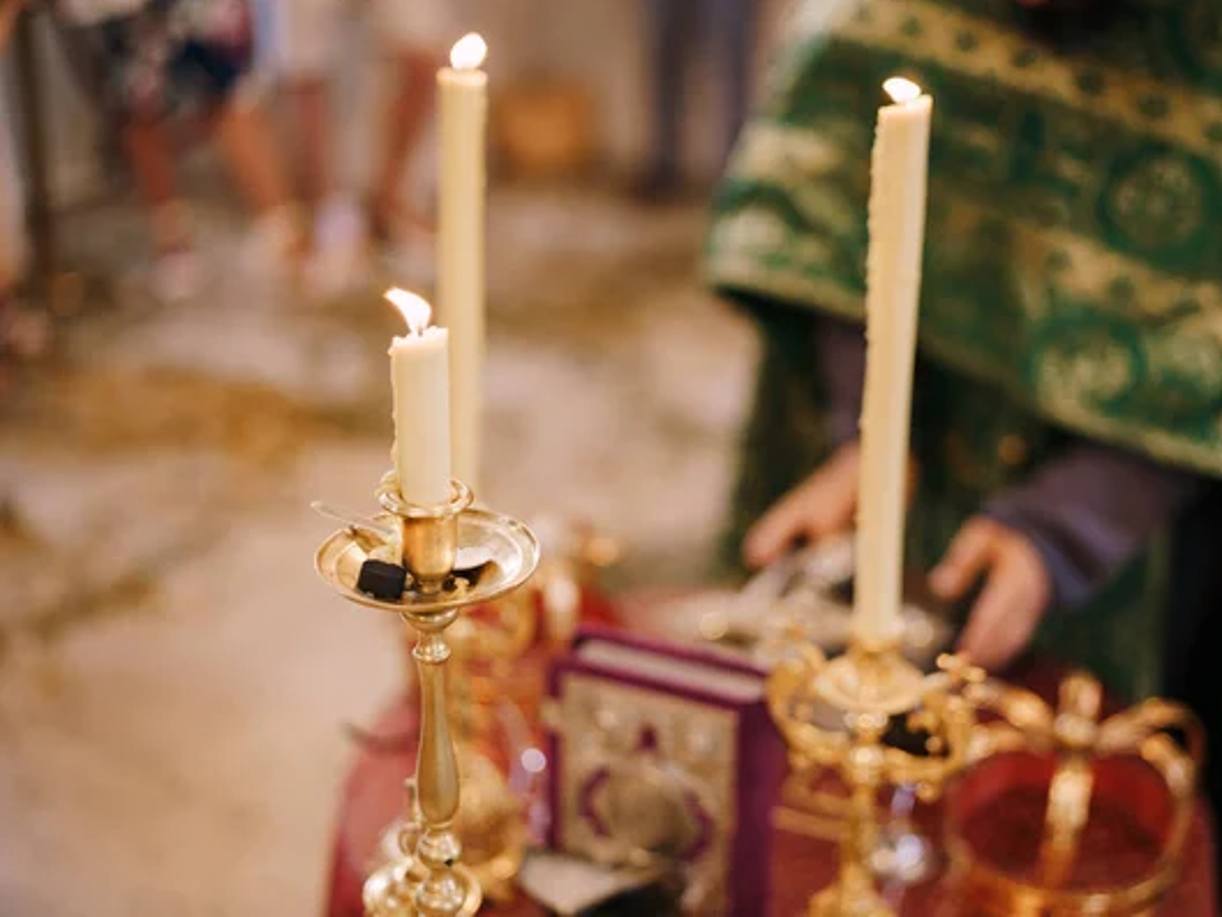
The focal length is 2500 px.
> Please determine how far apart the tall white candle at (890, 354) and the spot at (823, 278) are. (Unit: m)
0.487 m
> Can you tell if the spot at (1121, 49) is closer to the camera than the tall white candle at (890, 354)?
no
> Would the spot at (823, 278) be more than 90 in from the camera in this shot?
no
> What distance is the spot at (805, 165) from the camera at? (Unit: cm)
167.3 cm
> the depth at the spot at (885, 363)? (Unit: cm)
116.5 cm
